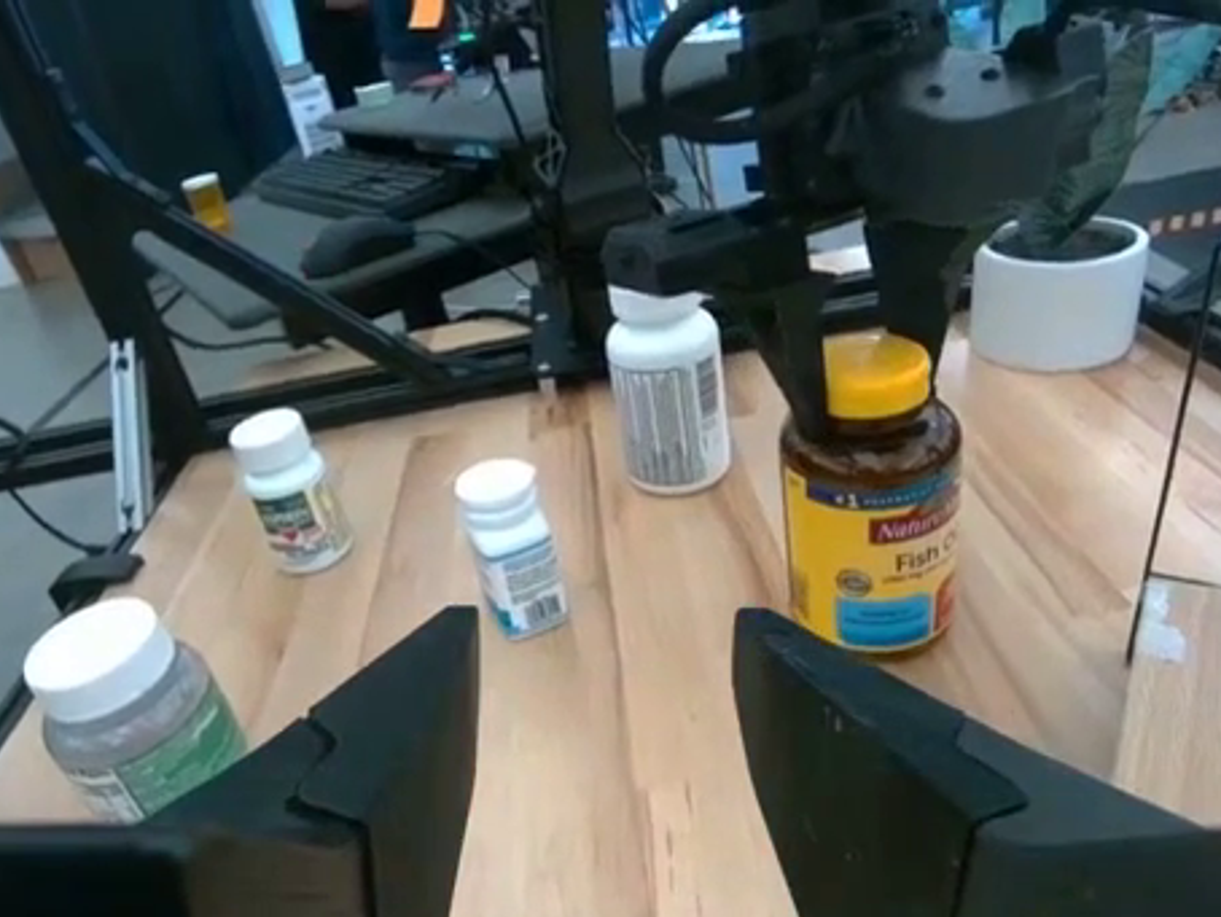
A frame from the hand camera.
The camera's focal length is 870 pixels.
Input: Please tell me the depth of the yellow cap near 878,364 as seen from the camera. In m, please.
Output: Approx. 0.335 m
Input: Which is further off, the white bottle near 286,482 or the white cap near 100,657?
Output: The white bottle
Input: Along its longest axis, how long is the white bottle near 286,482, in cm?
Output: Approx. 10.1 cm
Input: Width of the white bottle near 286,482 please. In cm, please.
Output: Approx. 4.4 cm
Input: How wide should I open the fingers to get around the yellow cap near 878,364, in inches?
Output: Approx. 1.5 in
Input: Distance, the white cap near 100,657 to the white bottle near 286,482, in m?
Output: Approx. 0.207 m
